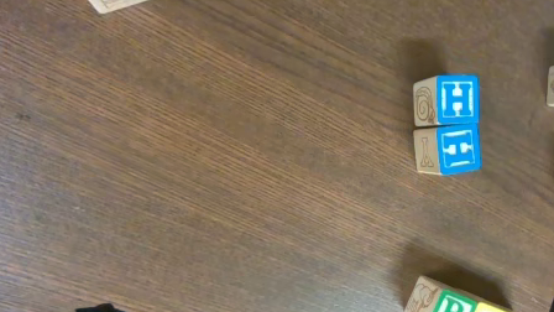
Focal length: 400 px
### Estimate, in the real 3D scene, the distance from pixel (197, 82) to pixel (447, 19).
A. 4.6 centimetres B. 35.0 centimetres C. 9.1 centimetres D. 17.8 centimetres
D

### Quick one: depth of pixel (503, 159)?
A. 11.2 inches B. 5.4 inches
A

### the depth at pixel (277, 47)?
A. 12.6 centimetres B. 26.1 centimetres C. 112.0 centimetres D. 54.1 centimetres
B

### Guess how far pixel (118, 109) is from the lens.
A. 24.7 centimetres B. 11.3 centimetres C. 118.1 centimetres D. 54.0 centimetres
A

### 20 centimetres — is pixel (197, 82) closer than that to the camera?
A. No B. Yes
A

